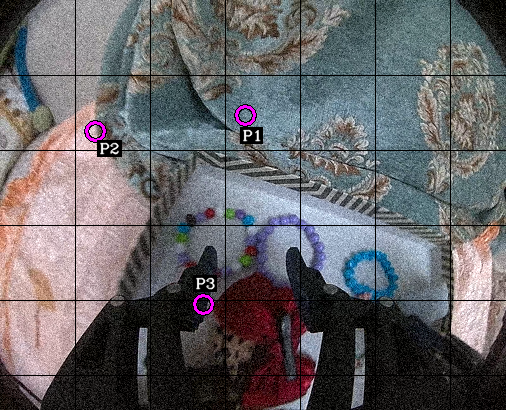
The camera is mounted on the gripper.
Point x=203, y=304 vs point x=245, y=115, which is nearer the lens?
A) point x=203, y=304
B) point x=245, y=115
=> A) point x=203, y=304
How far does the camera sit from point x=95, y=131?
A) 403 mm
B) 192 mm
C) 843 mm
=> B) 192 mm
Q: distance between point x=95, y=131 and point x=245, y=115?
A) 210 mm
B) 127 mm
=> A) 210 mm
